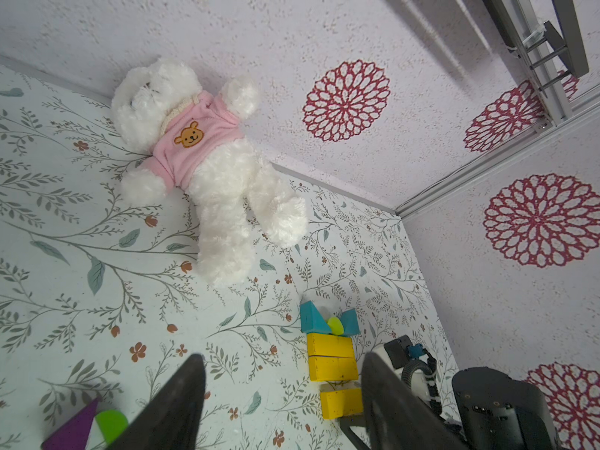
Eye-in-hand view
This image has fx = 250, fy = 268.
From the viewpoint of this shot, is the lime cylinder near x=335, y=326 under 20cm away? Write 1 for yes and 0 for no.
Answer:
0
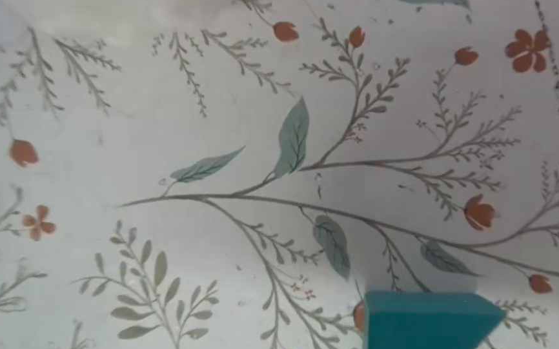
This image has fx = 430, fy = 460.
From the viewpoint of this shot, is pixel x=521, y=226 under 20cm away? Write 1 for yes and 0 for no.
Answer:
1
